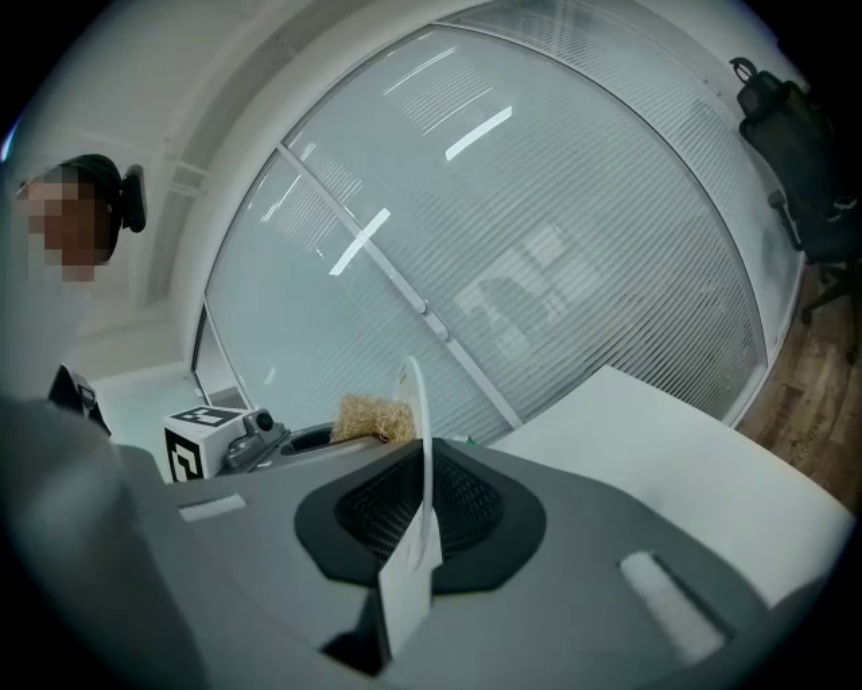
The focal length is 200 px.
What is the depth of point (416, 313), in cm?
58.6
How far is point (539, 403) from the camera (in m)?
0.527
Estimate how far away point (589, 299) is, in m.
0.455
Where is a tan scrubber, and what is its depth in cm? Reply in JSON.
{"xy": [364, 415], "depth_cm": 14.1}
